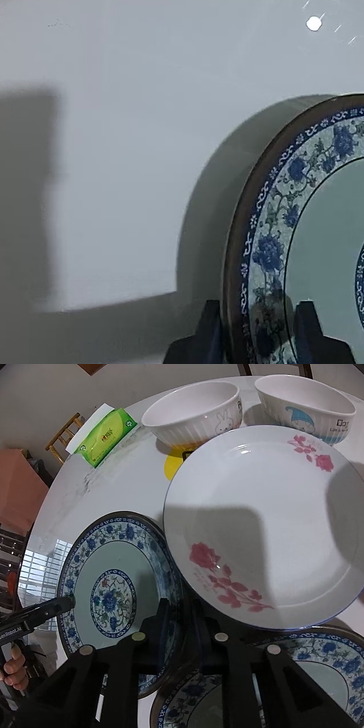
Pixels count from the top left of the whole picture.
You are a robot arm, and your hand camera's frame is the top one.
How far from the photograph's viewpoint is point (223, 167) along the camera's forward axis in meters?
0.146

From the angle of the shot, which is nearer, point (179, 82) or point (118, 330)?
point (118, 330)

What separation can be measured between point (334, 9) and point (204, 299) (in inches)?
8.11

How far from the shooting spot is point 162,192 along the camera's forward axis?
5.43 inches

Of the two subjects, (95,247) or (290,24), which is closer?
(95,247)

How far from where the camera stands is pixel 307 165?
0.452 feet

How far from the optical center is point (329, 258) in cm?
13.4

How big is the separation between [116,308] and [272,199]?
7.1cm

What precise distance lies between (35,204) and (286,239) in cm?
9.9

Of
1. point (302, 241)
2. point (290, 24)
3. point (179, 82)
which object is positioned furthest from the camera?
point (290, 24)

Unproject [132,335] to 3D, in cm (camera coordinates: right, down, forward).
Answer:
(-2.0, 5.4, 11.7)

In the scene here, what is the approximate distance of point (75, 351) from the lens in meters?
0.112

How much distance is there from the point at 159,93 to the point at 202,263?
7.7 centimetres

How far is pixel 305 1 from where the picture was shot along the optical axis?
20.0cm

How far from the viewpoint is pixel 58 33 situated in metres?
0.156

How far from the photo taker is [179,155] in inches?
5.71

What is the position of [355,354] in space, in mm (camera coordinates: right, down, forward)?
(72, 74, 122)

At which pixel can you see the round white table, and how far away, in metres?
(66, 64), 0.150 metres
